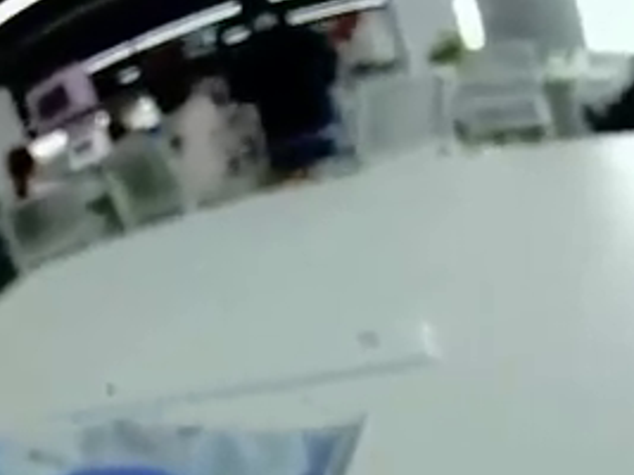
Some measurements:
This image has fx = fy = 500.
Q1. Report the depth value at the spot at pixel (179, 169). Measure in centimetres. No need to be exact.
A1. 231

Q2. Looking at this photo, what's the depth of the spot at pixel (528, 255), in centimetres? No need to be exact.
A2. 40

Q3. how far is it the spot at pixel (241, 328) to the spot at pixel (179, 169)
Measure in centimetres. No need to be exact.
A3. 204

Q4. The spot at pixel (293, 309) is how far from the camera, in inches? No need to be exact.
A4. 16

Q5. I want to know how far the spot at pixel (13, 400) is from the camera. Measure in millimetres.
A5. 387

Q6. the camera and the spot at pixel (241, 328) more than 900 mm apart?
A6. Nope

